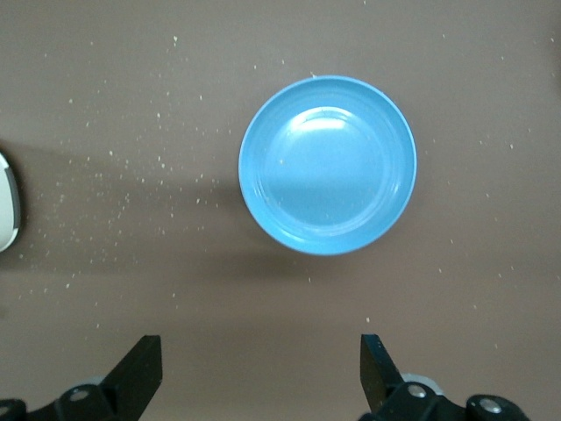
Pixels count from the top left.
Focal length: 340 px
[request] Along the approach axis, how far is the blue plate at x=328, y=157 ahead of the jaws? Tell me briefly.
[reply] Around 24.0 centimetres to go.
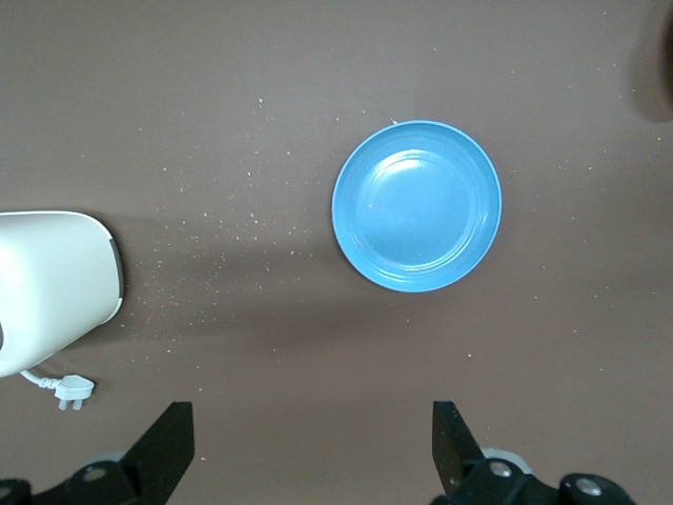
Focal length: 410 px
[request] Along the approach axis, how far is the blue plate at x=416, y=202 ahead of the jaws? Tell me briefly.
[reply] Around 33.3 centimetres to go.
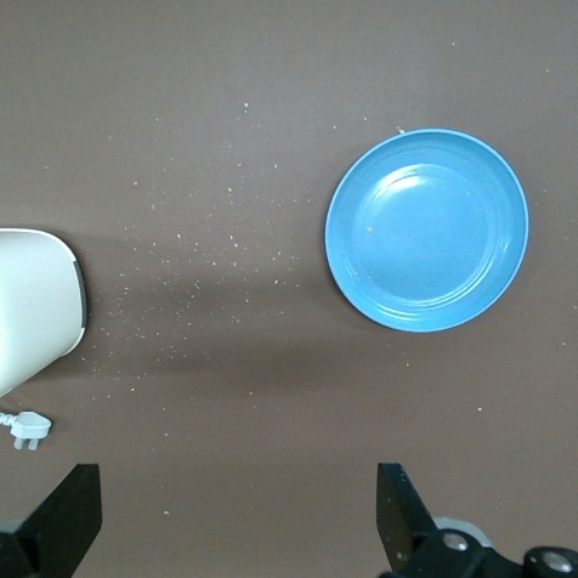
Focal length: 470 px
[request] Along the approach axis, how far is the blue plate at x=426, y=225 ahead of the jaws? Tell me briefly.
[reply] Around 32.2 centimetres to go.
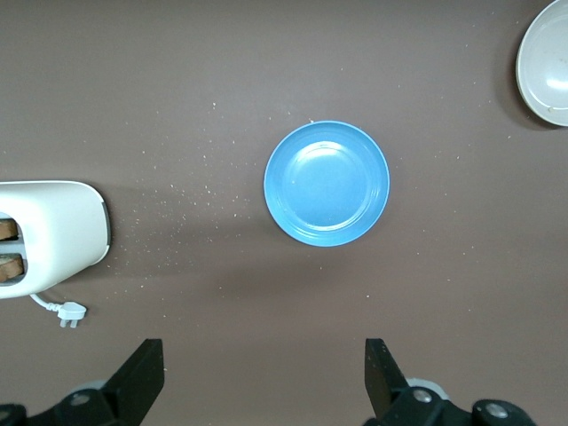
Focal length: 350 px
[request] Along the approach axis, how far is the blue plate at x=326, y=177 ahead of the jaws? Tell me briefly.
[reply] Around 40.3 centimetres to go.
